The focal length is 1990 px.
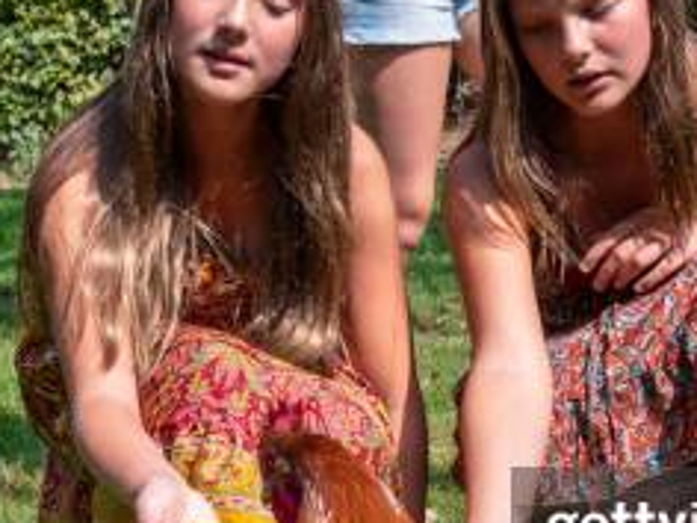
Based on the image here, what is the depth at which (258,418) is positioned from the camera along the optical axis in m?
2.94

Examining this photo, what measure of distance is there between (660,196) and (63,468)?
1.17 m

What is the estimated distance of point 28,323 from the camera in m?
3.24

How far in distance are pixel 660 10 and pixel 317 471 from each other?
124 centimetres

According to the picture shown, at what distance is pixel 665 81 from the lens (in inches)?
136

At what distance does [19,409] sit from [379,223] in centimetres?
265

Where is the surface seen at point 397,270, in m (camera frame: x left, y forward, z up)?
(-0.08, 3.25, -0.01)

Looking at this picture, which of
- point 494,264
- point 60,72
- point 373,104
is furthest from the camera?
point 60,72

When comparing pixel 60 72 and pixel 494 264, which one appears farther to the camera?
pixel 60 72

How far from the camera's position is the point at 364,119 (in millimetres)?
4236

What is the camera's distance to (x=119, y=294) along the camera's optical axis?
9.85ft

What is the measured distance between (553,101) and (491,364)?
0.56 metres

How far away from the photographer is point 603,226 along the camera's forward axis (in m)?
3.66

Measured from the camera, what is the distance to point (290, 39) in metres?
3.06

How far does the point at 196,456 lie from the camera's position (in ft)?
9.38

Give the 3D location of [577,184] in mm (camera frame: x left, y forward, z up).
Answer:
(-412, 3594, 138)

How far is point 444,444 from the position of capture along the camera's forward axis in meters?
5.23

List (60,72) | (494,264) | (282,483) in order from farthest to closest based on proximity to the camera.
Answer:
(60,72) → (494,264) → (282,483)

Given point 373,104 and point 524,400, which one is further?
point 373,104

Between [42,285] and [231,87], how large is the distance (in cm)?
44

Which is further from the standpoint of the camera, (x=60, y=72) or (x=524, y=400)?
(x=60, y=72)

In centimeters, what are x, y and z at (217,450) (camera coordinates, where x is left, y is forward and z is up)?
(19, 286, -27)

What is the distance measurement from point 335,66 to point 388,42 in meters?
1.00
